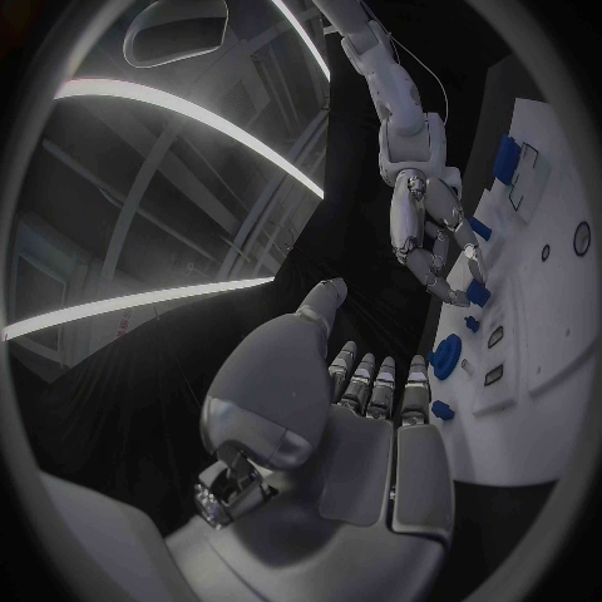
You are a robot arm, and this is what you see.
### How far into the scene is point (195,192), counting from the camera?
Approximately 178.4 centimetres

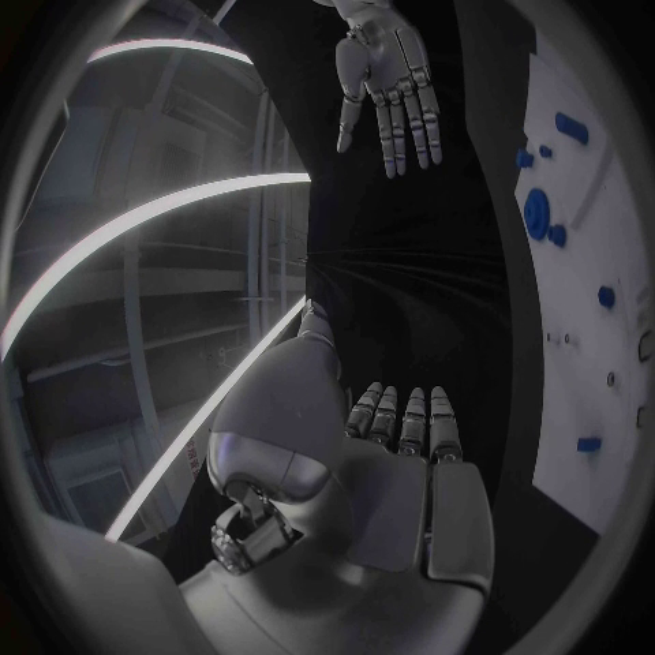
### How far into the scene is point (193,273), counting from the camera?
Approximately 178.5 centimetres

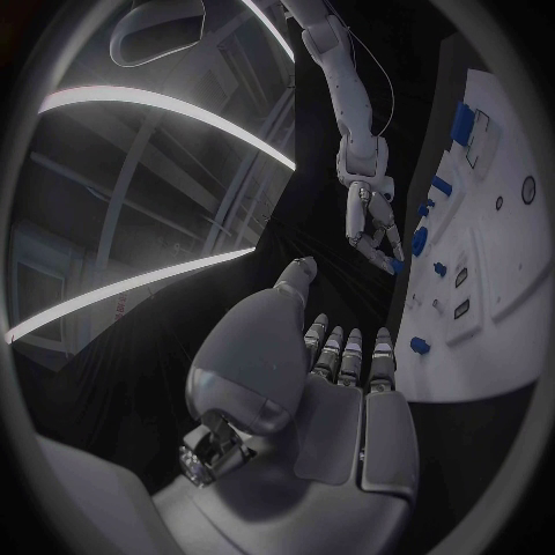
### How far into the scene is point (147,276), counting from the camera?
Approximately 124.1 centimetres

